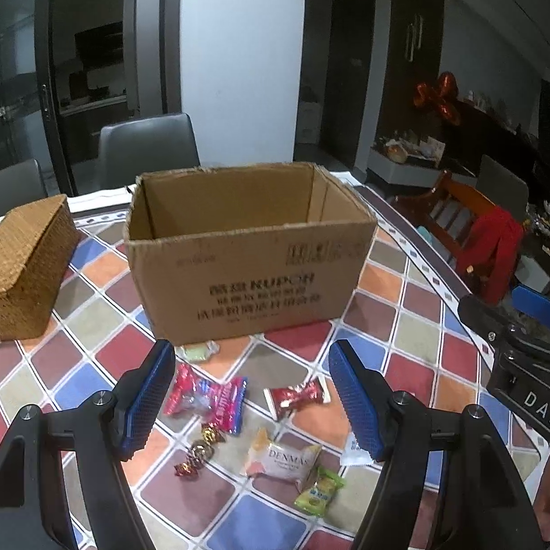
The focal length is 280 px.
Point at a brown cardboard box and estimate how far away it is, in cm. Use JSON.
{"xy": [258, 248], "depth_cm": 22.6}
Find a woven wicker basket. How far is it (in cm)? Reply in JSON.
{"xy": [30, 256], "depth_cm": 28.1}
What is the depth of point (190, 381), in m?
0.242
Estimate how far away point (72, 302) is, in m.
0.342
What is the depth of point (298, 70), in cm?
109.6
